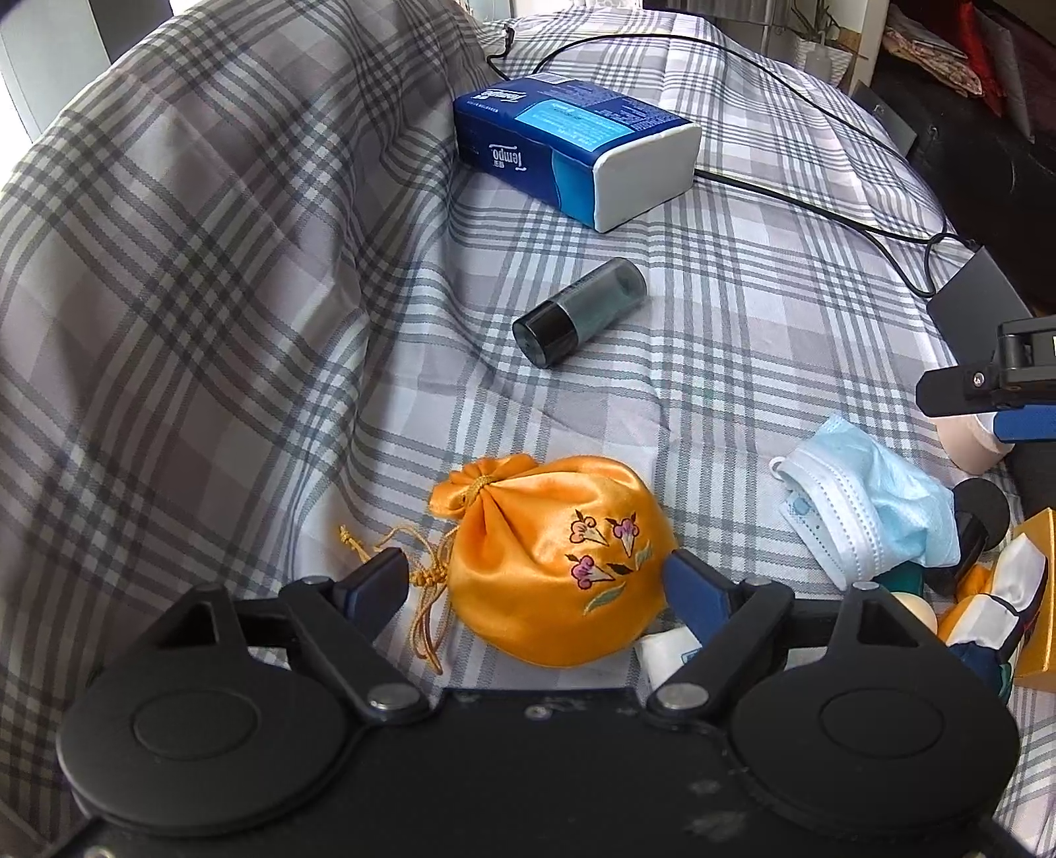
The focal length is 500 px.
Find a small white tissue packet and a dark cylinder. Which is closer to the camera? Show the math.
Small white tissue packet: at (667, 654), depth: about 14.3 cm
Dark cylinder: at (581, 321), depth: about 22.9 cm
Comparison: 14.3 < 22.9
Closer to the camera: small white tissue packet
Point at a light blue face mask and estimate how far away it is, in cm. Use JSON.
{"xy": [865, 502], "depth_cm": 13.7}
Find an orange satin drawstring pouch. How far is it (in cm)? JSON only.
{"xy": [555, 561], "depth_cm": 14.1}
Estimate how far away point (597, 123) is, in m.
0.258
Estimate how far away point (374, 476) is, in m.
0.216
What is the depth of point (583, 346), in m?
0.247
